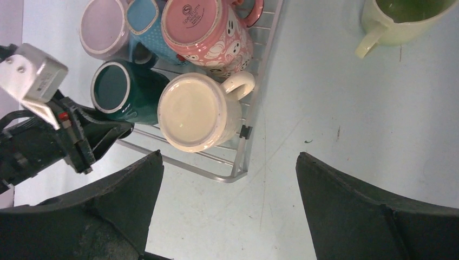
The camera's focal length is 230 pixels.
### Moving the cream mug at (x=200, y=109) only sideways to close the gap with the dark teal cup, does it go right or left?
left

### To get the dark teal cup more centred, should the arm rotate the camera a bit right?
no

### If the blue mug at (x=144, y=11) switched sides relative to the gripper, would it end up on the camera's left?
no

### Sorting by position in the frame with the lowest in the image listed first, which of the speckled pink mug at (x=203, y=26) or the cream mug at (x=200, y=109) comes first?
the cream mug

